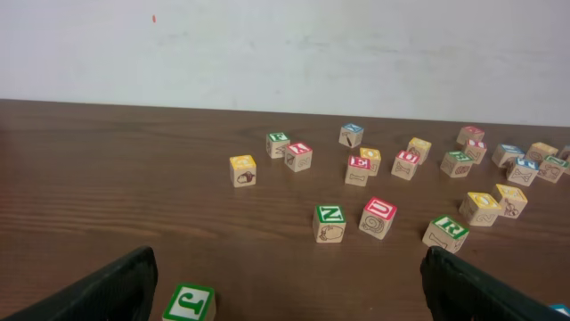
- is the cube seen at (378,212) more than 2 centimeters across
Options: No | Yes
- Yes
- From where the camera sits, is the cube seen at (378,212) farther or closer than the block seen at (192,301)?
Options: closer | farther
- farther
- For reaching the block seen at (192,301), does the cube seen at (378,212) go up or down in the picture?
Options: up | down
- down
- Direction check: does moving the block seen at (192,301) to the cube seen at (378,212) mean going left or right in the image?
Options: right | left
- right
